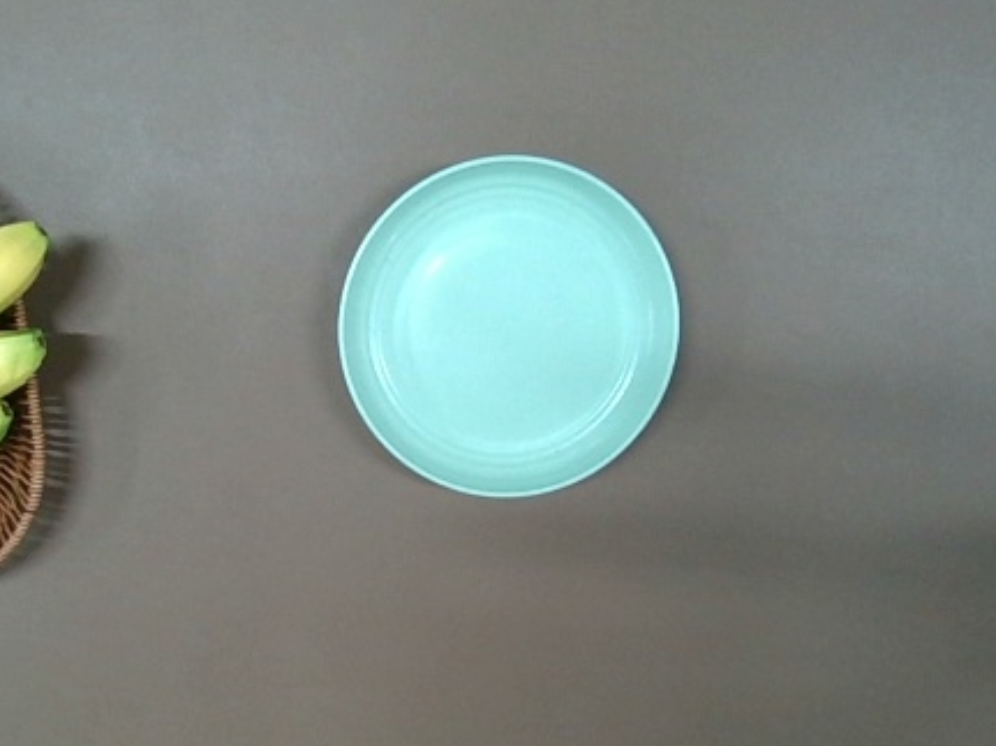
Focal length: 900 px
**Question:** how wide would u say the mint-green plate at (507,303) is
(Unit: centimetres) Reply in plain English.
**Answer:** The width of the mint-green plate at (507,303) is 20.1 centimetres.

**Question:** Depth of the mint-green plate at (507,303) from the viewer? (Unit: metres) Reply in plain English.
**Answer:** The camera sees the mint-green plate at (507,303) at a depth of 0.544 metres.

